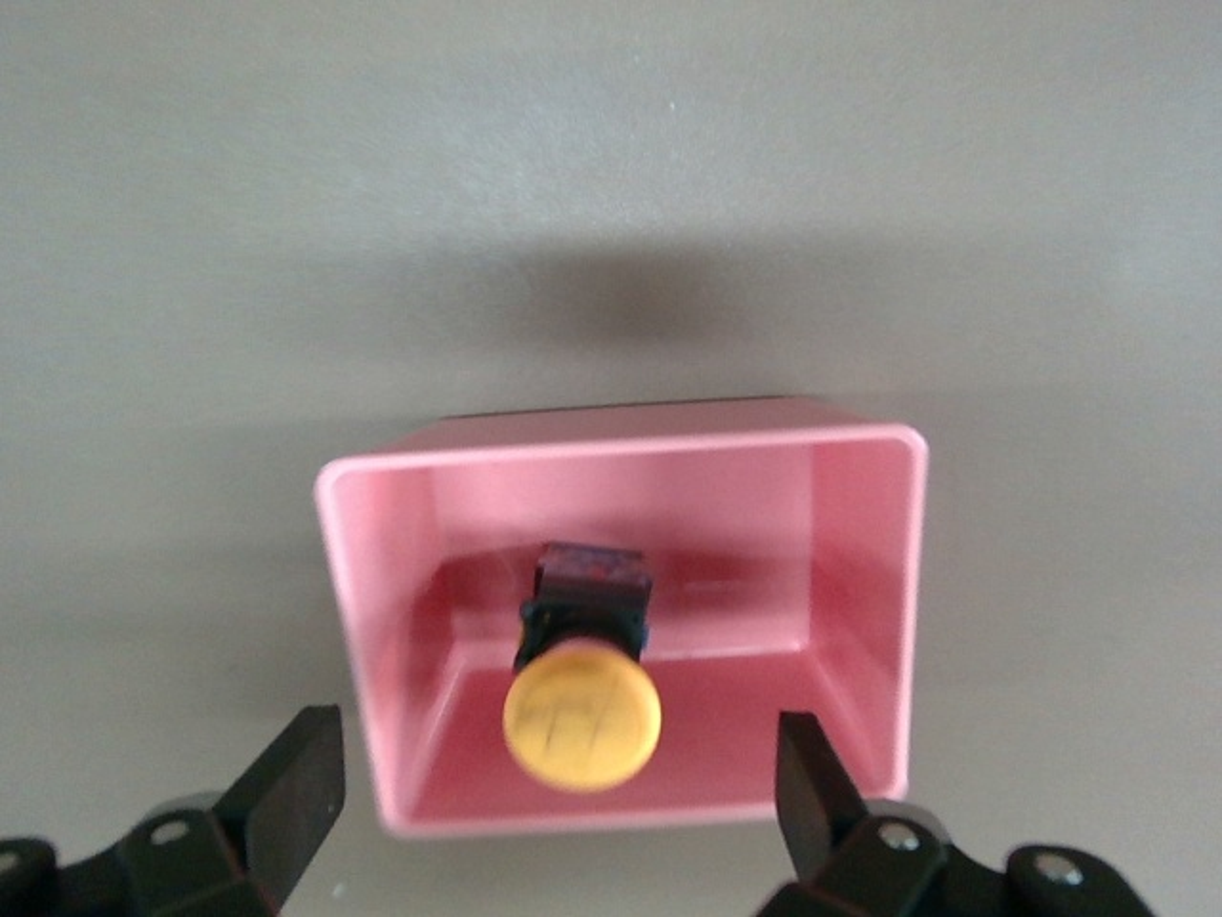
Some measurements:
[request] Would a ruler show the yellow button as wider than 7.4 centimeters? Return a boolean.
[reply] false
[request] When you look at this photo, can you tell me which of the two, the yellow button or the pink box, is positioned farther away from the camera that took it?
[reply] The pink box is further.
